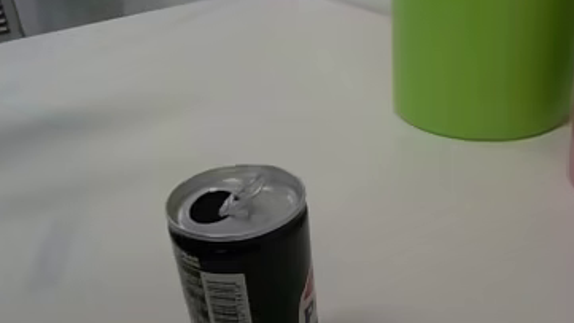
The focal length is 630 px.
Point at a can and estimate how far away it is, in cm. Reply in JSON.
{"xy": [242, 256], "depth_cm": 21.7}
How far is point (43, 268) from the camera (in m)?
0.375
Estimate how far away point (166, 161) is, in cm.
48.9
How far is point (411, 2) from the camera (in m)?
0.471
